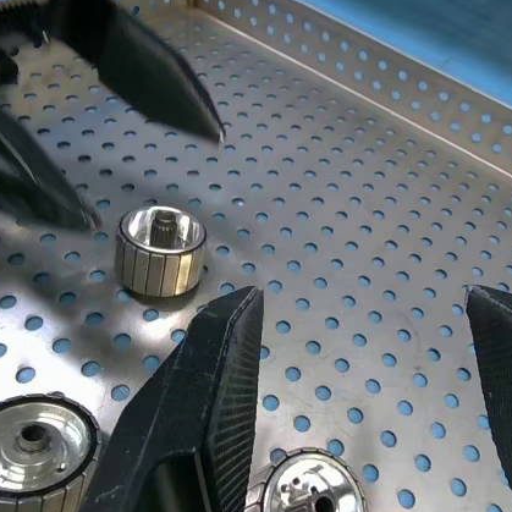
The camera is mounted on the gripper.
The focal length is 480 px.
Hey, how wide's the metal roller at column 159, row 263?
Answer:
The metal roller at column 159, row 263: about 0.035 m.
